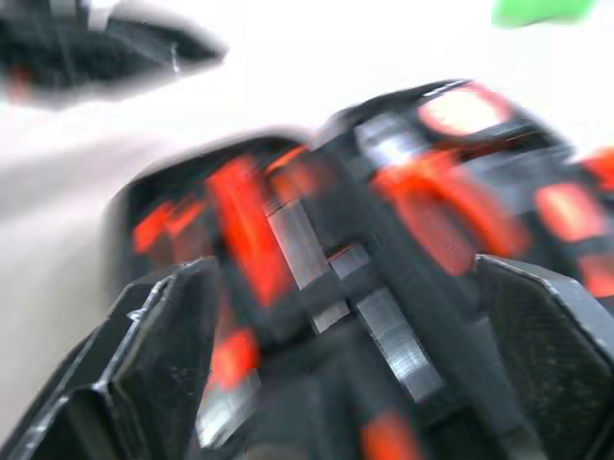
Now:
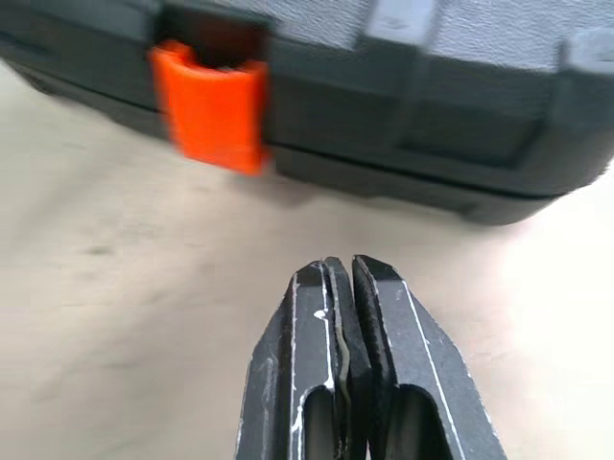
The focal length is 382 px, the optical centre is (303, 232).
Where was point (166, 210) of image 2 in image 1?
out of view
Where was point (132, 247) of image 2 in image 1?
out of view
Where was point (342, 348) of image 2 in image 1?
on the gripper
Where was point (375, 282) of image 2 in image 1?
on the gripper
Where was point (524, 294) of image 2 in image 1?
out of view
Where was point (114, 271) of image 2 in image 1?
out of view
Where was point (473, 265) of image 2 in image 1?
out of view
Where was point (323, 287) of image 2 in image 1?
on the gripper
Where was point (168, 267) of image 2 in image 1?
out of view
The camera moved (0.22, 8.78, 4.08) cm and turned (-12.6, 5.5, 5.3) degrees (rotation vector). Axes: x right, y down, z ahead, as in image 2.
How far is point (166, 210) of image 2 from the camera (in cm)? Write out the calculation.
Match in image 1: out of view, so can't triangulate
Estimated depth ≈ 16.0 cm
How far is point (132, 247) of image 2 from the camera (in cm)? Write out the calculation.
Match in image 1: out of view, so can't triangulate
Estimated depth ≈ 15.4 cm
